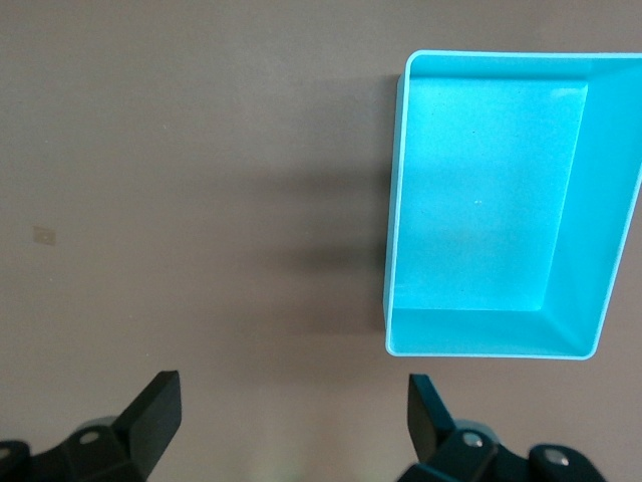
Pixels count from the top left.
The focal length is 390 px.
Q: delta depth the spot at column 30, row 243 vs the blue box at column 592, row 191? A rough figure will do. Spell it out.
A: three inches
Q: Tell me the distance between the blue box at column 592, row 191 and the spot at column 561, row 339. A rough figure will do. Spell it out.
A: seven inches
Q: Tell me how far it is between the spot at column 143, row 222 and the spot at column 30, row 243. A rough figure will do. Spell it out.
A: six inches
